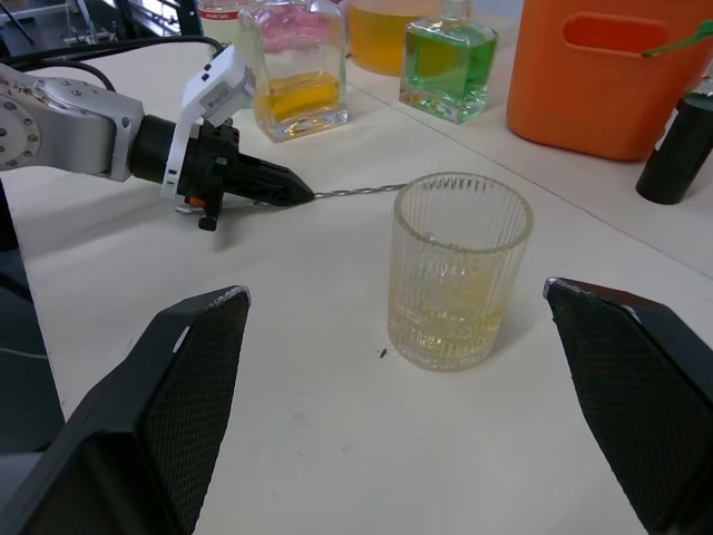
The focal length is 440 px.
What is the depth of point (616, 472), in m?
0.08
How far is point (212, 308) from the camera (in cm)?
8.0
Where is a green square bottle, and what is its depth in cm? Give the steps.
Pixel: (449, 47)
Endpoints: (406, 51), (490, 67)
Span in pixels = √((490 − 406)² + (67 − 51)²) = 86 px
Actual span ≈ 9.1 cm
Distance = focal length × actual span / span in pixels = 440 × 9.1 / 86 = 46.6 cm
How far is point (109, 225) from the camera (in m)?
0.34
